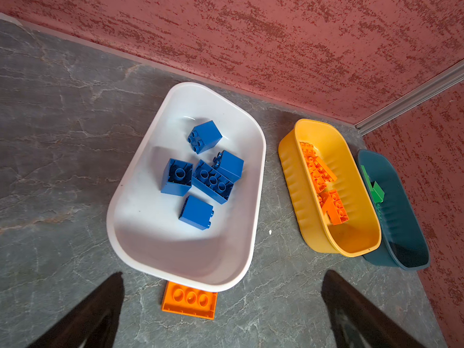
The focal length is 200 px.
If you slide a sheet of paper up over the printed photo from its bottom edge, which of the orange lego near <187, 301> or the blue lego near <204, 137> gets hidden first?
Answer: the orange lego
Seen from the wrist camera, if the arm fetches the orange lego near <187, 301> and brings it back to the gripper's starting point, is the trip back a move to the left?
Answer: no
